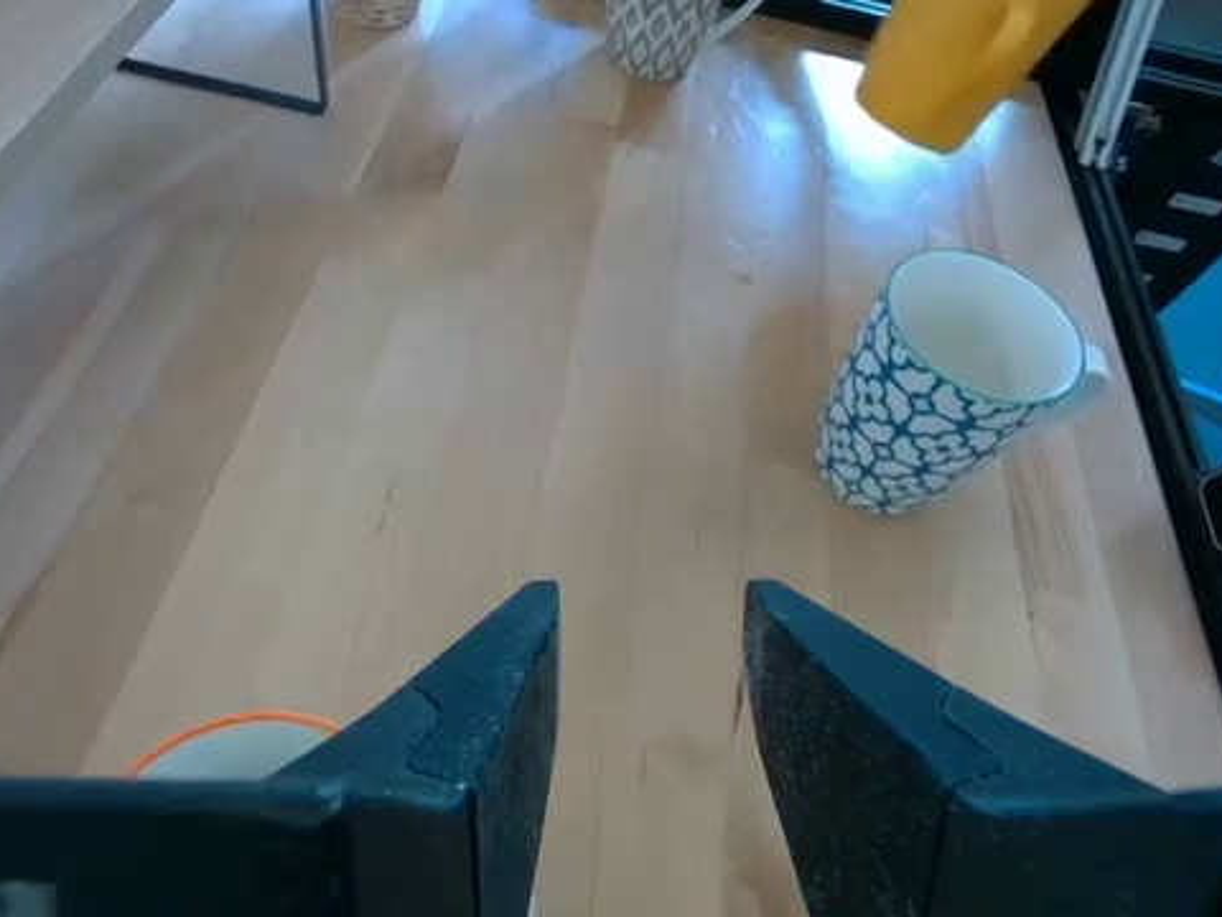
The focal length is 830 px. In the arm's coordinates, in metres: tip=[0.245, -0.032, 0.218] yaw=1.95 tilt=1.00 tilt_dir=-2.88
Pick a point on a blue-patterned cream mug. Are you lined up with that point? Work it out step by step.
Blue-patterned cream mug: pixel (925, 431)
Spot straight below the gripper: (491, 901)
Error right in the picture ≈ 0.161 m
Error up in the picture ≈ 0.164 m
Picture right, in the arm's axes = (cos(yaw), sin(yaw)) = (cos(1.95), sin(1.95)) = (-0.370, 0.929)
Picture up, in the arm's axes = (-sin(yaw), cos(yaw)) = (-0.929, -0.370)
Move = error right × picture right + error up × picture up = 0.161 × (-0.370, 0.929) + 0.164 × (-0.929, -0.370) = (-0.212, 0.089) m
Target = tip + move = (0.245, -0.032) + (-0.212, 0.089) = (0.033, 0.057) m
Distance to move = √((-0.212)² + 0.089²) = 0.230 m
Lined up (within 0.02 m)? 0.230 ≥ 0.02, so no
